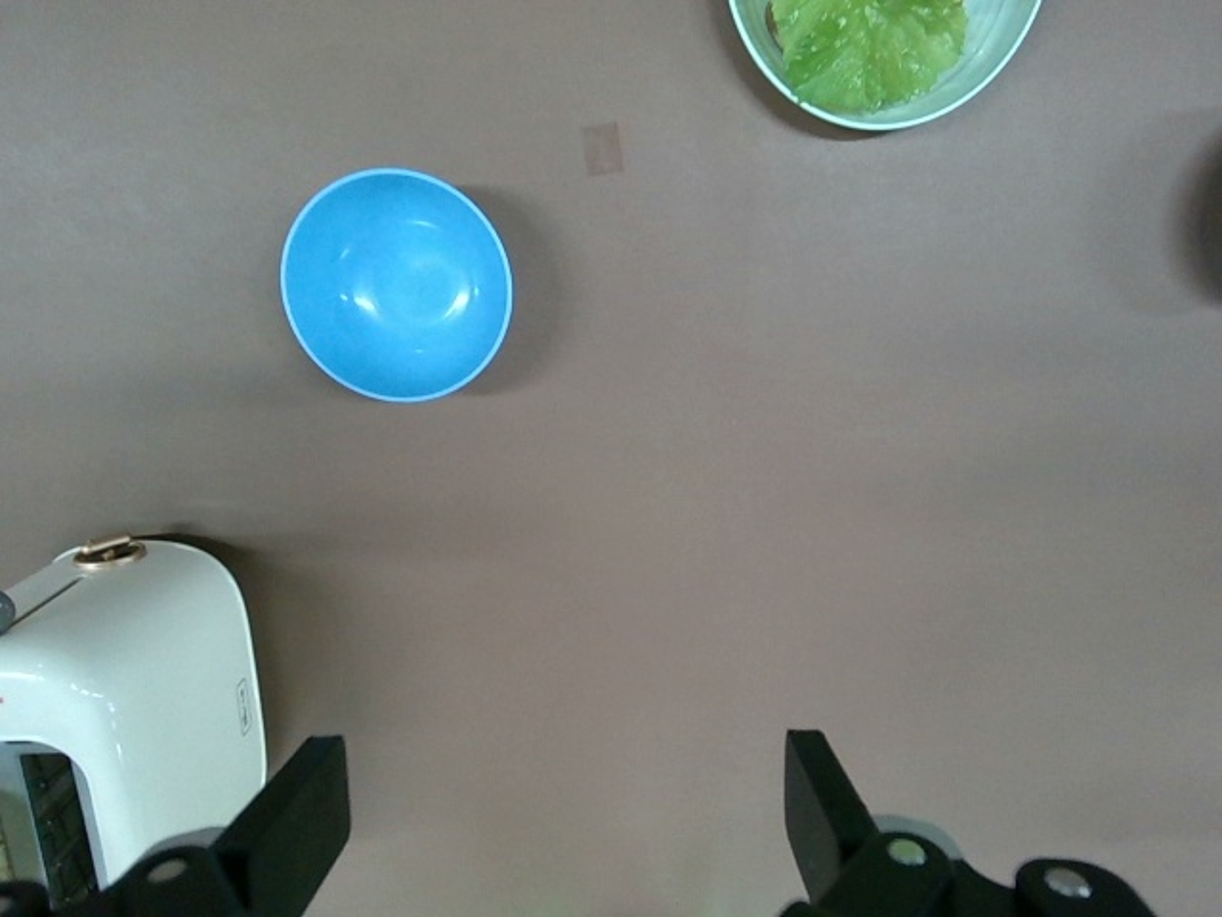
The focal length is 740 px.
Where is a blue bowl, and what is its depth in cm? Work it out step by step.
Location: (396, 281)
Opposite edges: (396, 169), (396, 400)
Size in pixels = 400 - 169 = 231 px
Actual size ≈ 13.4 cm
Distance from the camera = focal length * actual size / size in pixels = 740 * 13.4 / 231 = 42.9 cm
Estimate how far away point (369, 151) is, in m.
0.462
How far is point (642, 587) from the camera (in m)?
0.553
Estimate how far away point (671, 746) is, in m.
0.593
